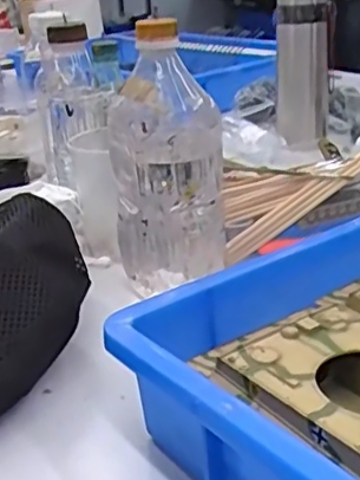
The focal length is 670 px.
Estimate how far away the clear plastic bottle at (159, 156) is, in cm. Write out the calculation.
Endpoints: (158, 17), (170, 288)
True size ≈ 20.2 cm
Apparent size = √((170 - 158)² + (288 - 17)²) = 271 px
Distance from the camera = focal length × true size / apparent size = 670 × 20.2 / 271 = 49.9 cm
